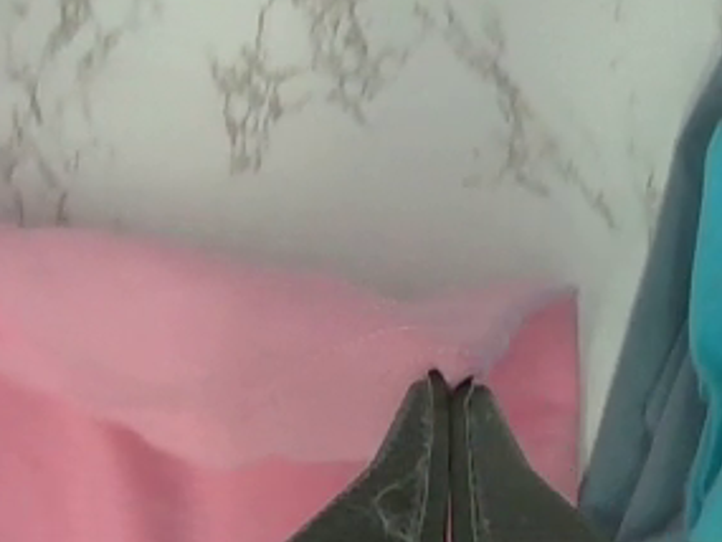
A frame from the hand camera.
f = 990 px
Please tell me the depth of the surface at [416, 274] as seen from the camera. A rough figure will do.
Answer: Close to 37 cm.
Please tell me the depth of the surface at [112, 517] as seen from the camera. A rough figure will do.
Answer: Close to 36 cm.
Please tell me the depth of the surface at [720, 330] as seen from the camera. A rough figure will do.
Answer: Close to 31 cm.
Please tell me the depth of the surface at [1, 345] as seen from the camera. A rough figure will do.
Answer: Close to 36 cm.
Please tell me the depth of the surface at [282, 165] as seen from the camera. A rough figure will do.
Answer: Close to 38 cm.
Please tell me the depth of the surface at [6, 279] as seen from the camera. A rough figure will do.
Answer: Close to 35 cm.
distance from the surface at [6, 279] to the surface at [112, 517]? A rough figure will do.
Answer: Around 9 cm, point to point.
